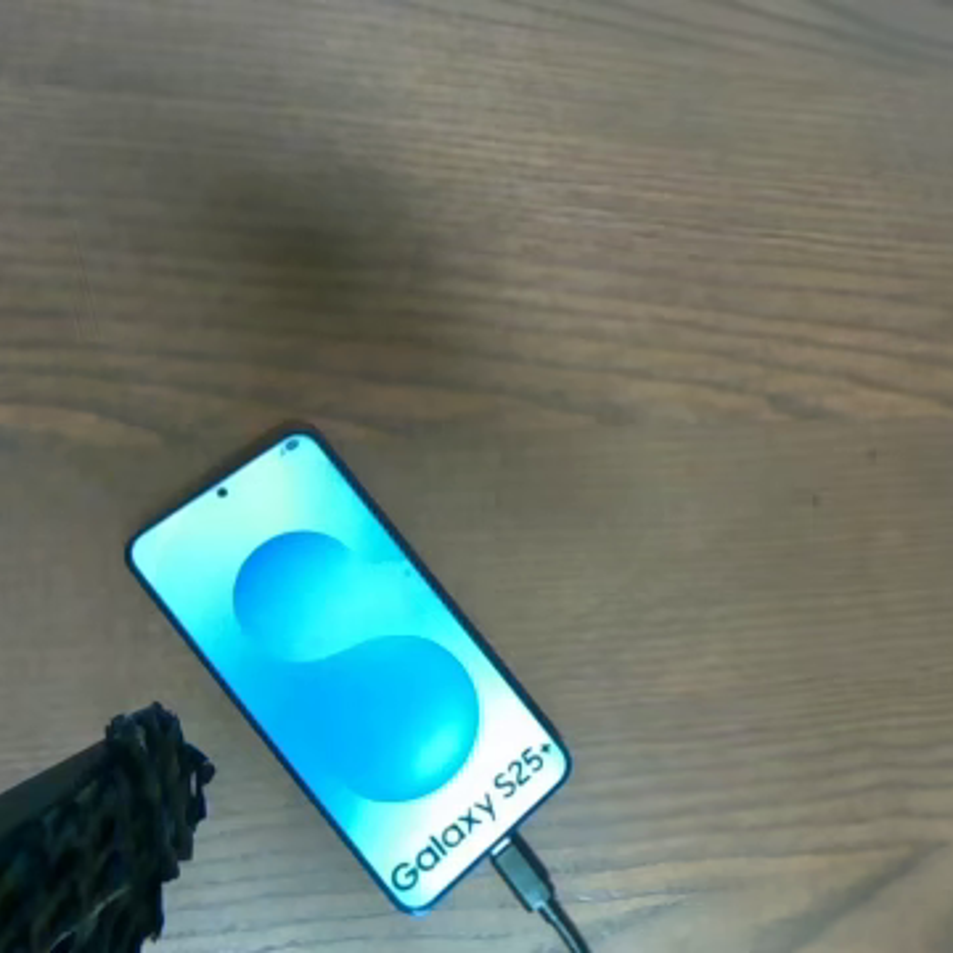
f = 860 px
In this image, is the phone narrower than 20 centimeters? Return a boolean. True
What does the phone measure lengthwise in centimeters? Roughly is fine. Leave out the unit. 16
